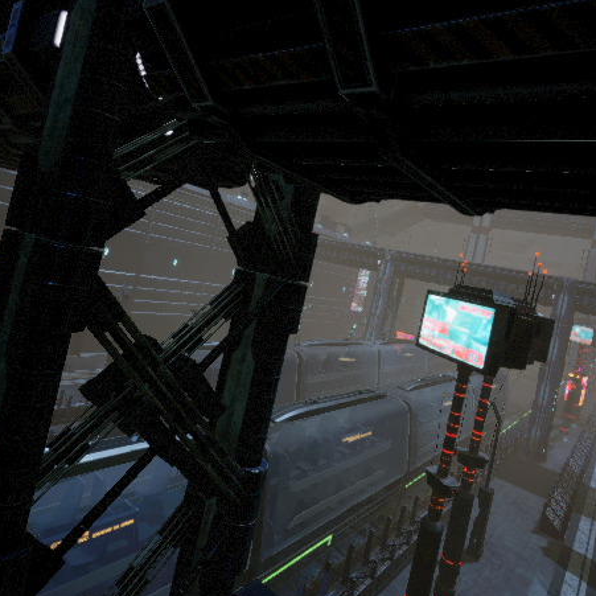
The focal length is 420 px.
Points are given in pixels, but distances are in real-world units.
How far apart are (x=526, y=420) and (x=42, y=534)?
114ft

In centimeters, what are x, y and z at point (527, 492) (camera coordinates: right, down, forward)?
(1234, 1031, 2221)

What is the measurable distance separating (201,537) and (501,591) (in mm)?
13513

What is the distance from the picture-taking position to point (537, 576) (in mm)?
15404

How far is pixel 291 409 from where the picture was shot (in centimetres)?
1277

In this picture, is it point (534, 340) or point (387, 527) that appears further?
point (387, 527)

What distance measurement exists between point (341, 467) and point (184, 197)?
89.9 ft

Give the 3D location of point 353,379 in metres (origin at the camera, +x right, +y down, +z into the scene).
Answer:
(3.93, 5.50, 29.19)

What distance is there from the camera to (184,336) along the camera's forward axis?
209 inches

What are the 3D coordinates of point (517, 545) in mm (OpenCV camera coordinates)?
(9004, 10017, 17193)

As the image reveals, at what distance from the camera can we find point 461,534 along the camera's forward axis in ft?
39.3

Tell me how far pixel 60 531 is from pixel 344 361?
1736 cm

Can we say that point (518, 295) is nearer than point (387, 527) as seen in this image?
No

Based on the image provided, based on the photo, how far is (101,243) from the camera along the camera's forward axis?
3460mm

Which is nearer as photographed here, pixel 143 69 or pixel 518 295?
pixel 143 69

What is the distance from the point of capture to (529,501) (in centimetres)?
2118

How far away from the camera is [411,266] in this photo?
3347 cm

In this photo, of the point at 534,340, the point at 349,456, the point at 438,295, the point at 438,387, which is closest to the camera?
the point at 438,295

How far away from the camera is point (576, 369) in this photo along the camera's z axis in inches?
1278

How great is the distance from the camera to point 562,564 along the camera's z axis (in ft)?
53.6

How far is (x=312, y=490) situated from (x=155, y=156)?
13.6 m

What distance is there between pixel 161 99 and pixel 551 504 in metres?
23.5

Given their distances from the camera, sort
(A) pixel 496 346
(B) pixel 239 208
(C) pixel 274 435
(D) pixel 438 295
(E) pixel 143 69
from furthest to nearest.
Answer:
1. (B) pixel 239 208
2. (C) pixel 274 435
3. (D) pixel 438 295
4. (A) pixel 496 346
5. (E) pixel 143 69
